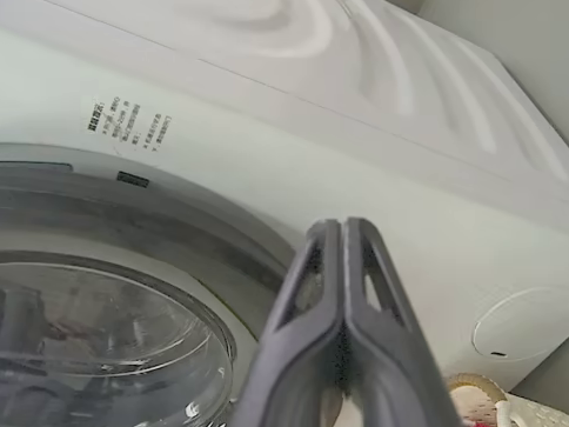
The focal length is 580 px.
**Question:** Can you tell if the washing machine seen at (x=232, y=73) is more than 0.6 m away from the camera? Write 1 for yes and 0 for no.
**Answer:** 0

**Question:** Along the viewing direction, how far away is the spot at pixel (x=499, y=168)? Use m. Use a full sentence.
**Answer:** The camera is separated from the spot at pixel (x=499, y=168) by 0.521 m.

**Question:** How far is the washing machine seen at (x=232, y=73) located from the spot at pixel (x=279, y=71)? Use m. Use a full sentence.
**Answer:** The washing machine seen at (x=232, y=73) and the spot at pixel (x=279, y=71) sit about 0.055 m from each other.

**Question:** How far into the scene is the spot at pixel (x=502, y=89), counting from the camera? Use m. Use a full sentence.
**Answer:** The camera is separated from the spot at pixel (x=502, y=89) by 0.773 m.

